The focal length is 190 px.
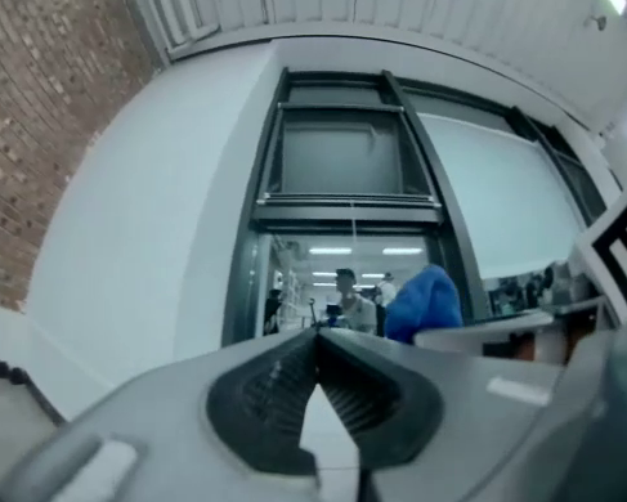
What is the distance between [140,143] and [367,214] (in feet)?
3.618

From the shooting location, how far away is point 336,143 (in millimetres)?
1156

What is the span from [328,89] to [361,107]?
644 mm

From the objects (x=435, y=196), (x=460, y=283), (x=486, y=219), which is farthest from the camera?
(x=486, y=219)

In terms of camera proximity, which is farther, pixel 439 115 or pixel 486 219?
pixel 439 115

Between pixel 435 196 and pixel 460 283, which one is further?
pixel 435 196

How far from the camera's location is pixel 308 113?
43.30 inches

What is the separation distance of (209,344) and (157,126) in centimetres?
98.3

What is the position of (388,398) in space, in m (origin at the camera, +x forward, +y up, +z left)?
(0.056, -0.050, -0.025)

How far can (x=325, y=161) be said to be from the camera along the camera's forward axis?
1.127 meters

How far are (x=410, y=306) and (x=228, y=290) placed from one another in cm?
61.8

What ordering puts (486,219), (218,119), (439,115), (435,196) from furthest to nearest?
1. (439,115)
2. (486,219)
3. (435,196)
4. (218,119)

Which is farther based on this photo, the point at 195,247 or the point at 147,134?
the point at 147,134

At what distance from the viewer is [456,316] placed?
0.121 metres

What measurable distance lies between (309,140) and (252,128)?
0.483 metres

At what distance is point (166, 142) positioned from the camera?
0.597 m

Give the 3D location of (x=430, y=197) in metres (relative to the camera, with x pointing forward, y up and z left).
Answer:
(0.823, 0.246, -0.559)

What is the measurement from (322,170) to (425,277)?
3.614ft

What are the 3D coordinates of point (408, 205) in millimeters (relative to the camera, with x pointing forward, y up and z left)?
(838, 208, -446)

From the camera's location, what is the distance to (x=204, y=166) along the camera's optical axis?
0.522 m

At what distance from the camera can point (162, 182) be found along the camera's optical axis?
51.5 centimetres

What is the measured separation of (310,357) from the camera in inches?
4.08

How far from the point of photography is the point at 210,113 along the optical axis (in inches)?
25.22
